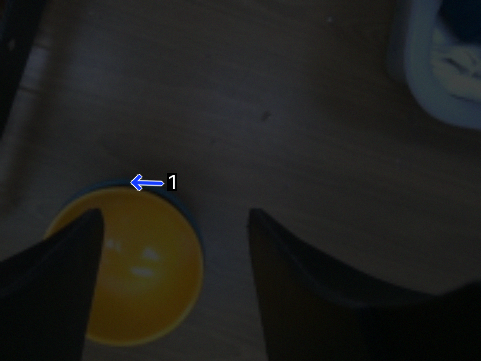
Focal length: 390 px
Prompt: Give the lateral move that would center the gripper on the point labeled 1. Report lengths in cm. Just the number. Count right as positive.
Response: -3.3

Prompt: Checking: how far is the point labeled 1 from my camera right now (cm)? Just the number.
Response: 27.6

